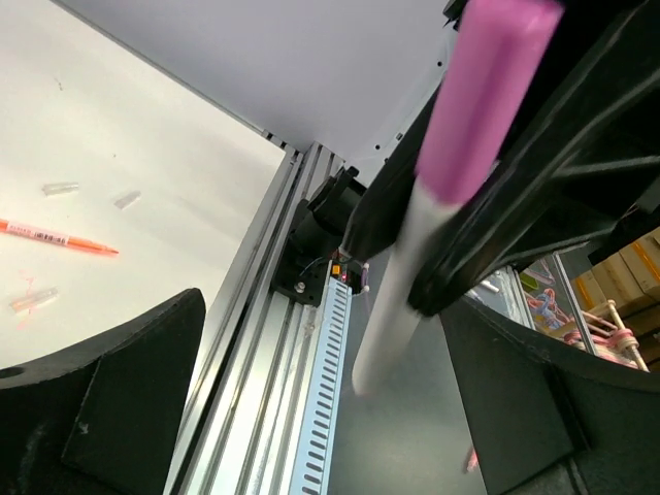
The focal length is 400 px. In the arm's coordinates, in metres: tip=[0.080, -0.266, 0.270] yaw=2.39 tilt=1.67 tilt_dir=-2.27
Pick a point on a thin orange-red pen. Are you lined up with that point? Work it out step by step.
Thin orange-red pen: pixel (10, 227)
Where the gripper would land if lowered straight down: (139, 489)
Error right in the picture ≈ -0.182 m
Error up in the picture ≈ 0.184 m
Picture right, in the arm's axes = (cos(yaw), sin(yaw)) = (cos(2.39), sin(2.39)) = (-0.731, 0.683)
Picture up, in the arm's axes = (-sin(yaw), cos(yaw)) = (-0.683, -0.731)
Move = error right * picture right + error up * picture up = -0.182 * (-0.731, 0.683) + 0.184 * (-0.683, -0.731) = (0.007, -0.259) m
New position = tip + move = (0.080, -0.266) + (0.007, -0.259) = (0.087, -0.525) m
Distance to move = sqrt(0.007^2 + (-0.259)^2) = 0.259 m
Lined up (within 0.02 m)? 0.259 >= 0.02, so no
